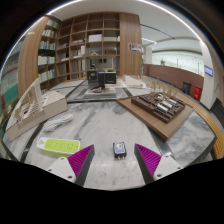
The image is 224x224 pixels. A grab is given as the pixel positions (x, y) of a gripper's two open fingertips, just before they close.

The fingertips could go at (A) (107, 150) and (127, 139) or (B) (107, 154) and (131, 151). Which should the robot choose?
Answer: B

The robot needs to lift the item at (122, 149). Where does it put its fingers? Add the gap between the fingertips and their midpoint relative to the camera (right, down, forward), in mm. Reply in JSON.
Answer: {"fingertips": [[110, 152], [128, 150]], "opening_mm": 59, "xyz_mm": [24, 130, 268]}

